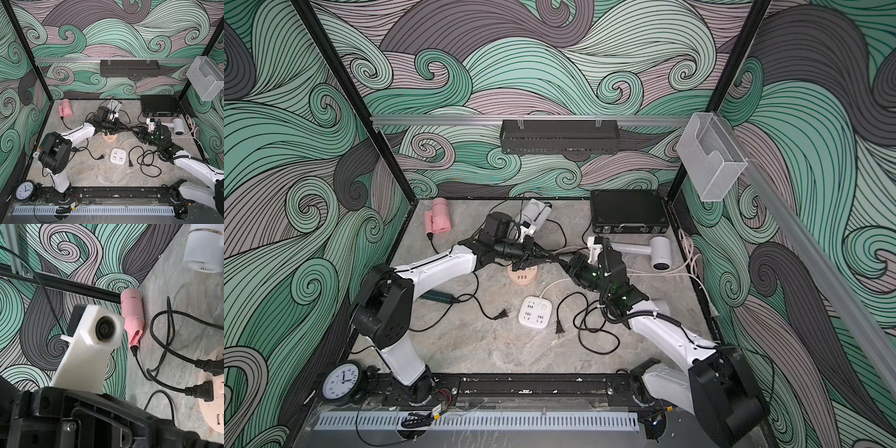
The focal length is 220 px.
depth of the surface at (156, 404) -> 19.3 inches
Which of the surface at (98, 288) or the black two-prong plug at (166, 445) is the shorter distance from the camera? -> The black two-prong plug at (166, 445)
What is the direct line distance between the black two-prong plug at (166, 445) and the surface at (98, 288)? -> 29.0 inches
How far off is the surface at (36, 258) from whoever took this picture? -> 28.6 inches
